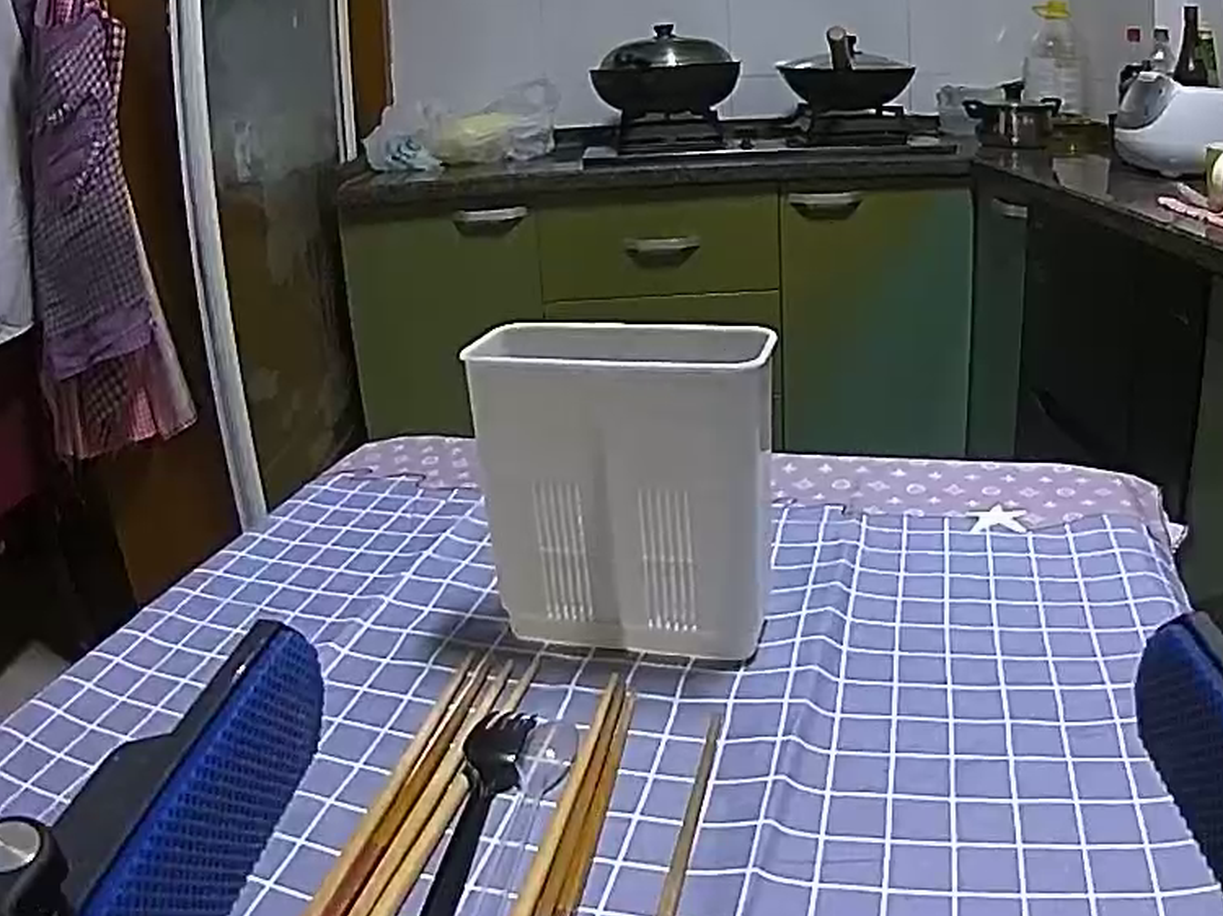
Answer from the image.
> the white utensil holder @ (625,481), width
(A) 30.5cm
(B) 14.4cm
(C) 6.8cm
(B) 14.4cm
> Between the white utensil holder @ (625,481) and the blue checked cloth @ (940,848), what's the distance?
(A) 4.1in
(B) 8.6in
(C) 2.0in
(B) 8.6in
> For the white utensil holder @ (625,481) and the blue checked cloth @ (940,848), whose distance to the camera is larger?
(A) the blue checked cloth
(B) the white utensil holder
(B) the white utensil holder
